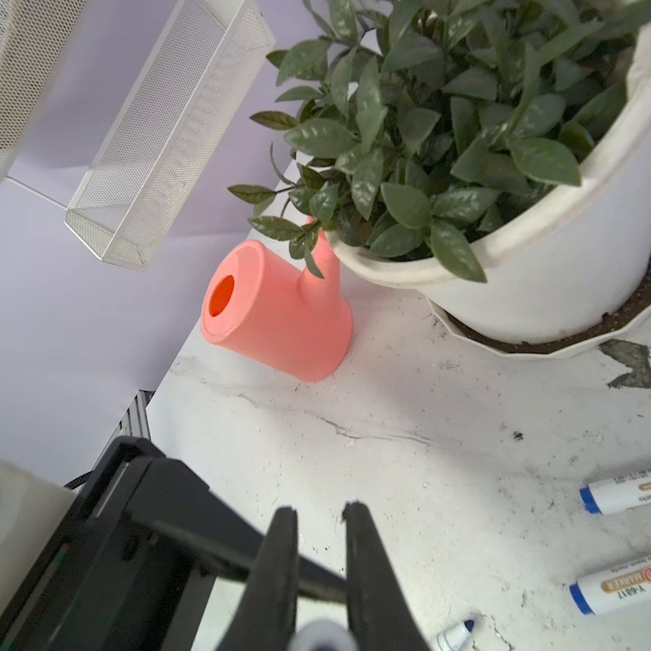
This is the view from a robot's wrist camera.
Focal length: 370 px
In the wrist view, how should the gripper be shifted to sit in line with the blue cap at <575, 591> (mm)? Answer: right by 131; down by 111
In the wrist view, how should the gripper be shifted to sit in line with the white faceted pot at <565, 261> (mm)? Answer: right by 112; up by 34
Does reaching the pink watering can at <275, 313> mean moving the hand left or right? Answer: left
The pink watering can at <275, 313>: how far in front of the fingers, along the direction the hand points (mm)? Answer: 211
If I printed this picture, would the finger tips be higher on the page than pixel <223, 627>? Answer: yes
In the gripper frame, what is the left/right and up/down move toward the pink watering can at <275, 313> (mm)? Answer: left by 32; down by 48
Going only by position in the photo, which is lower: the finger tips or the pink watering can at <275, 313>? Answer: the finger tips
